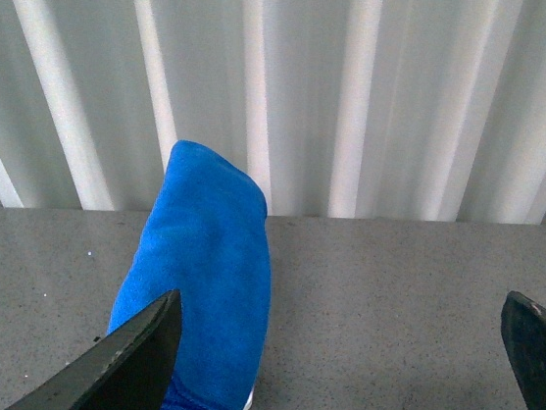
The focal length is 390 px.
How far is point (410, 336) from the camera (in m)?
0.463
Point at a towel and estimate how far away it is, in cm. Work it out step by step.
Location: (200, 279)
Opposite edges: (125, 278), (269, 312)
Size in pixels = sqrt((269 - 125)**2 + (312 - 278)**2) = 148 px
True size ~ 11.9 cm
Depth = focal length * true size / size in pixels = 390 * 11.9 / 148 = 31.4 cm
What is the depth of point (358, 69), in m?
0.550
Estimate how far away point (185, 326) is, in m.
0.278
